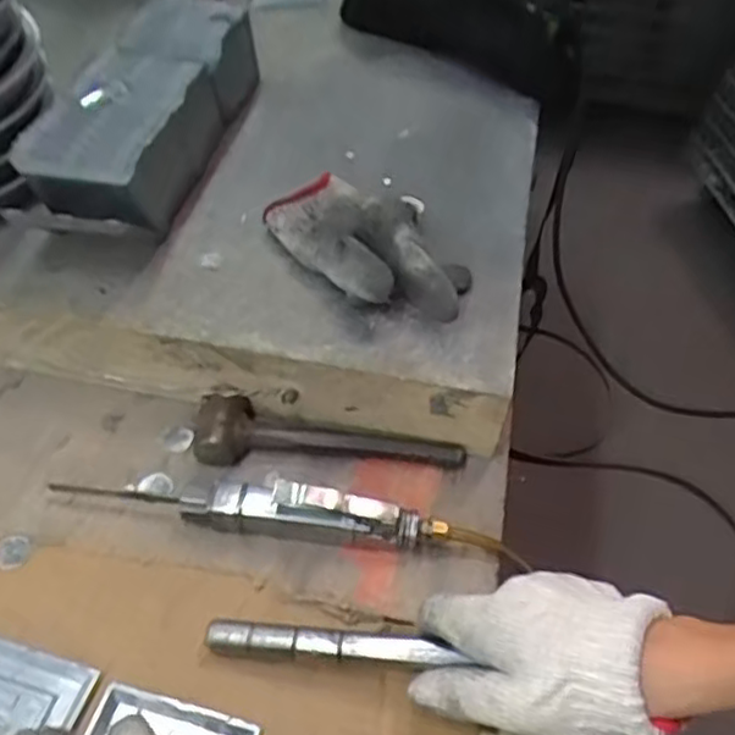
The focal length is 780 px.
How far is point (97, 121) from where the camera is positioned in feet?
1.853

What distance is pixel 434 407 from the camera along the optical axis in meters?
0.529

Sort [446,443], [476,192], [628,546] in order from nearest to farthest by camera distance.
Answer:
[446,443]
[476,192]
[628,546]

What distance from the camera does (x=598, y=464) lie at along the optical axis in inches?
54.69

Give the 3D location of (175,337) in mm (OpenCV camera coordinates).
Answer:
(-134, -21, 540)

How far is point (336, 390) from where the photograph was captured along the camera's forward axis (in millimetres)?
543

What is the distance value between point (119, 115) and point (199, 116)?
89 mm

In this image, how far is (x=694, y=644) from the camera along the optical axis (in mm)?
388

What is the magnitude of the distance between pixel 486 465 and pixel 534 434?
800 mm

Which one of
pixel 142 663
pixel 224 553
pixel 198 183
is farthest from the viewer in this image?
pixel 198 183

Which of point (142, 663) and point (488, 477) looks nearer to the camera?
point (142, 663)

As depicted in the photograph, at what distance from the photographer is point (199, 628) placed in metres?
0.471

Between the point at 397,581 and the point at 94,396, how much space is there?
27.3 centimetres

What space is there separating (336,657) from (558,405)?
887mm

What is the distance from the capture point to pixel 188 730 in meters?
0.429

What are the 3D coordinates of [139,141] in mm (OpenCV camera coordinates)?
(-163, -162, 557)

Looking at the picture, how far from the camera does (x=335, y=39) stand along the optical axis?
87.3 cm

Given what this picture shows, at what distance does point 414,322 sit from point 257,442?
0.141 meters

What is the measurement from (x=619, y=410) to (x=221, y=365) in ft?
2.960

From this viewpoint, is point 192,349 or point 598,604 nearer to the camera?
point 598,604

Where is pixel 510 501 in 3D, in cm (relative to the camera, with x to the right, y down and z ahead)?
(27.0, 25.2, 146.2)

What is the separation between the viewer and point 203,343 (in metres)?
0.537

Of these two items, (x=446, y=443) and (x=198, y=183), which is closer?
(x=446, y=443)
